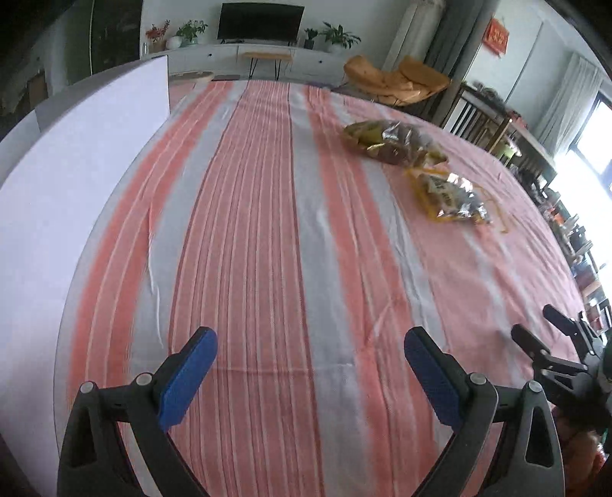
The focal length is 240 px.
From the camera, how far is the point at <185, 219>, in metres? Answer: 0.16 m.
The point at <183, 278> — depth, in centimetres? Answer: 14 cm.
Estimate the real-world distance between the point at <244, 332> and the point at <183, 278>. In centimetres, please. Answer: 5 cm.
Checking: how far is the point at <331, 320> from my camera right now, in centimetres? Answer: 14 cm.
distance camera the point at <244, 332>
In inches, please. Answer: 5 in.
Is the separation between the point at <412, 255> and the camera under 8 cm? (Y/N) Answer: N.
